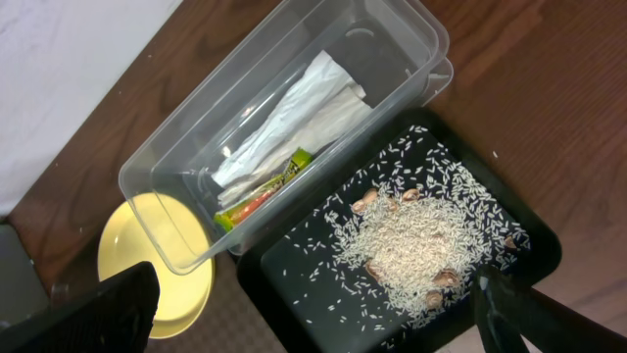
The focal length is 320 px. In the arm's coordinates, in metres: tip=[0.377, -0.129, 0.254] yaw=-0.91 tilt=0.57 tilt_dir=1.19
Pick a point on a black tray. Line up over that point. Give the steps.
Black tray: at (327, 334)
Spot straight below the gripper: (386, 222)
Offset right in the image: about -0.064 m
Offset up in the image: about -0.129 m
Image right, in the arm's axes = (cos(yaw), sin(yaw)) = (cos(-0.91), sin(-0.91)) = (0.614, -0.790)
Image up, in the arm's axes = (-sin(yaw), cos(yaw)) = (0.790, 0.614)
Move = offset right * image right + offset up * image up = -0.064 * (0.614, -0.790) + (-0.129) * (0.790, 0.614) = (-0.141, -0.029) m
New position = tip + move = (0.377, -0.129) + (-0.141, -0.029) = (0.236, -0.158) m
Distance to move = sqrt((-0.141)^2 + (-0.029)^2) = 0.144 m
Lined up already (within 0.02 m)? 0.144 >= 0.02, so no
